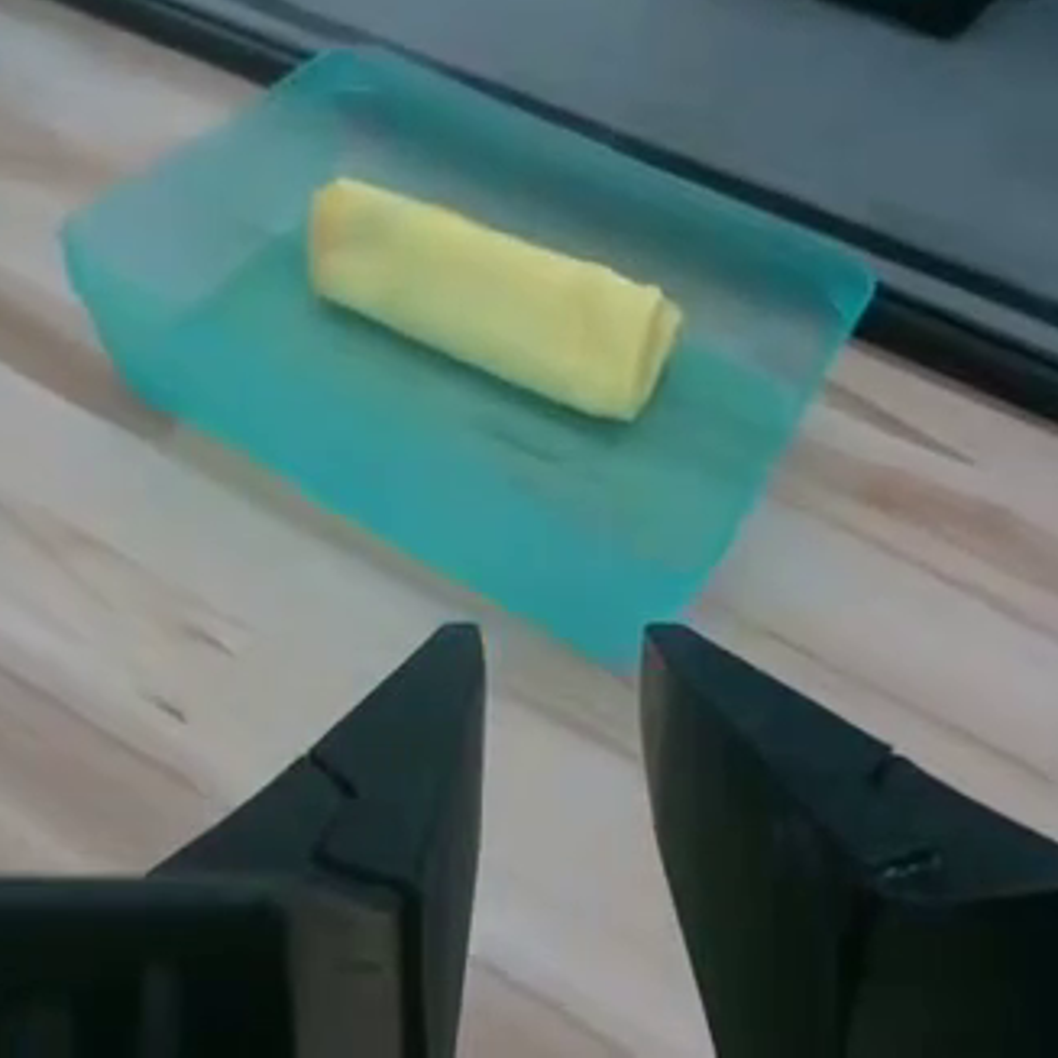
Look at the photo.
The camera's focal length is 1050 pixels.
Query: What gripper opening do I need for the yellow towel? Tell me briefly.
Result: Something like 2.0 inches.
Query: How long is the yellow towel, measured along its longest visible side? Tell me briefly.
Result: close to 6.1 inches
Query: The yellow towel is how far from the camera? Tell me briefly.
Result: Maybe 16.4 inches.
